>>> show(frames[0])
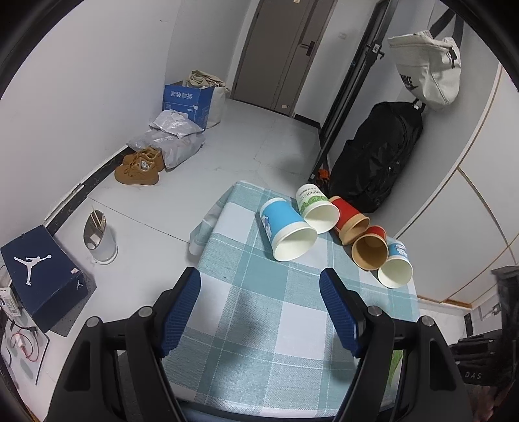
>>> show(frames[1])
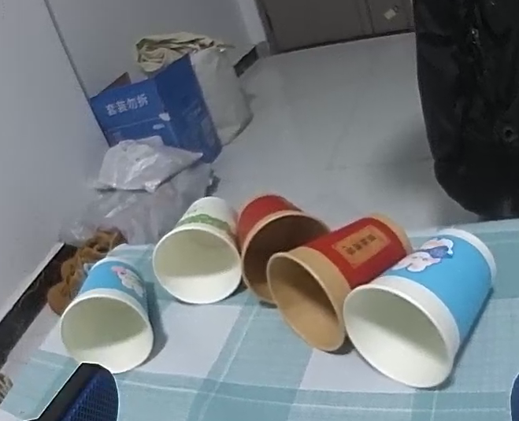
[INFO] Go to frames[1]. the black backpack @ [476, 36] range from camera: 0.451 metres
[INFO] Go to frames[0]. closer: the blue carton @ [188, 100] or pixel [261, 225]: pixel [261, 225]
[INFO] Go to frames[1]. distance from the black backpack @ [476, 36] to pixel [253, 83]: 1.969 metres
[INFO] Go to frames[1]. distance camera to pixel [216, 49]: 1.661 metres
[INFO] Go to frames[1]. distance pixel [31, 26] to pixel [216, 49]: 0.653 metres
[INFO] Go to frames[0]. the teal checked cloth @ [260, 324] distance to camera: 0.223 metres
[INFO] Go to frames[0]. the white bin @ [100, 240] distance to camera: 0.499 metres
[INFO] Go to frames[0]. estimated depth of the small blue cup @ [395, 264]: 0.306 metres
